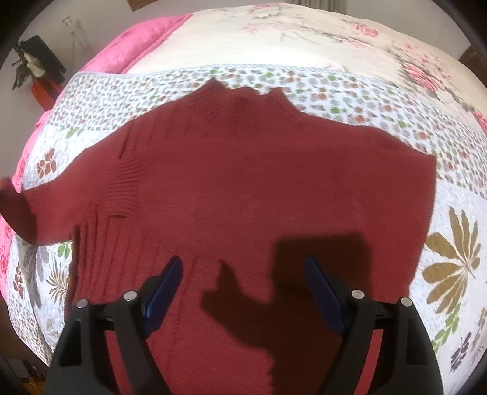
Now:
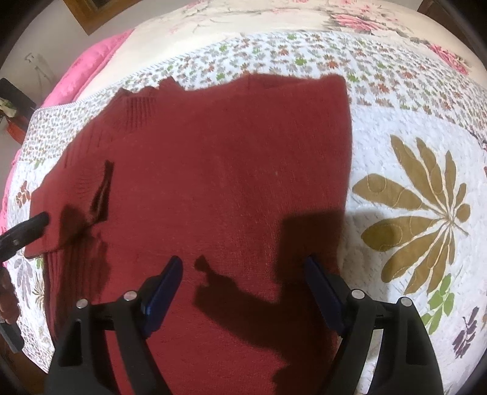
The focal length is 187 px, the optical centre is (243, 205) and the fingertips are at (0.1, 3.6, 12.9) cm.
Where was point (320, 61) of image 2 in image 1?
[414, 129]
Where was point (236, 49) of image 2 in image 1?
[346, 86]
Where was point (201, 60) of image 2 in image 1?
[309, 82]
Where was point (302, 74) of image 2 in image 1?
[404, 138]
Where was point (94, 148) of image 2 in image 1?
[178, 138]
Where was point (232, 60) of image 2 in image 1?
[344, 97]
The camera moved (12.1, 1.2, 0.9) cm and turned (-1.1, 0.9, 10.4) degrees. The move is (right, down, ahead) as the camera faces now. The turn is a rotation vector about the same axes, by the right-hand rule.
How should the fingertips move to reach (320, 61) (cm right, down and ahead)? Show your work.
Match in image 1: (414, 129)
Lens distortion: too large to triangulate
Depth by eye ≈ 14.6 cm
Right of the camera ≈ 8.3 cm
Down from the camera ≈ -15.8 cm
Offset = (right, down, depth) − fingertips = (8.3, -15.8, 14.6) − (0.1, 3.6, 12.9) = (8.2, -19.4, 1.7) cm
Would the fingertips close on that exact spot? no
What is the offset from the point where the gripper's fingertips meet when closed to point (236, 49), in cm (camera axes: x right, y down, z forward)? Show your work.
Match in image 1: (346, 86)
Lens distortion: too large to triangulate
Depth by eye ≈ 18.9 cm
Right of the camera ≈ -1.0 cm
Down from the camera ≈ -21.3 cm
Offset = (right, down, depth) − fingertips = (-1.0, -21.3, 18.9) − (0.1, 3.6, 12.9) = (-1.1, -24.9, 6.0) cm
Would the fingertips close on that exact spot? no
